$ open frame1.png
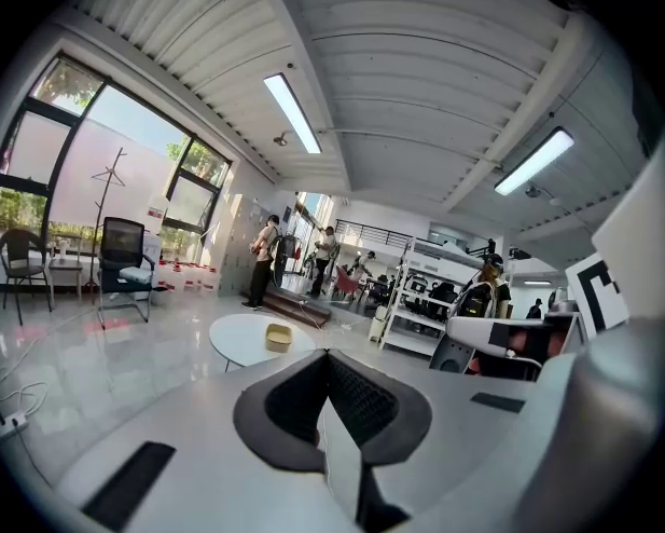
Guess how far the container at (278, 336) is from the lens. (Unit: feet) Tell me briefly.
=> Depth: 2.2 ft.
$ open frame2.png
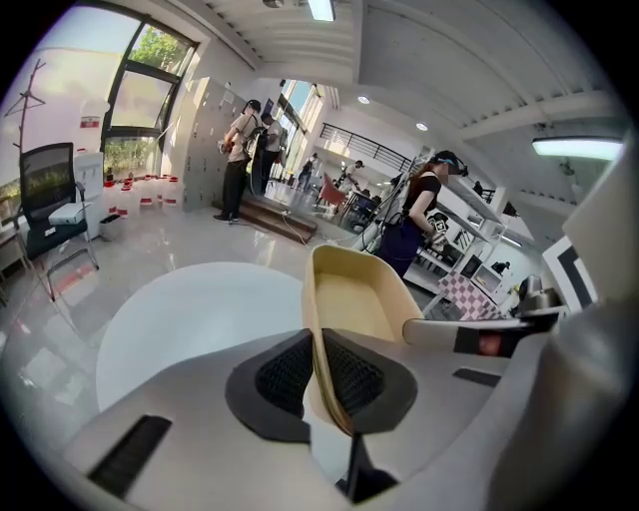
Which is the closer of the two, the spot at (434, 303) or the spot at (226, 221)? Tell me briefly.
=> The spot at (434, 303).
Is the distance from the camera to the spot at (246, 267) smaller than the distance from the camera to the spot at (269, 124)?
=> Yes
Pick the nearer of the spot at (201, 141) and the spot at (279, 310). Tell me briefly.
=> That would be the spot at (279, 310).
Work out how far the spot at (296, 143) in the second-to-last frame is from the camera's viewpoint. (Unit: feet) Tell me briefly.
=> Close to 7.4 ft.
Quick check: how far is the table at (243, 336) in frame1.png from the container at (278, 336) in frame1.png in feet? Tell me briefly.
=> Close to 0.5 ft.
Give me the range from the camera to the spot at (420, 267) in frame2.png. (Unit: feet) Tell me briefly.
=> 8.9 ft.
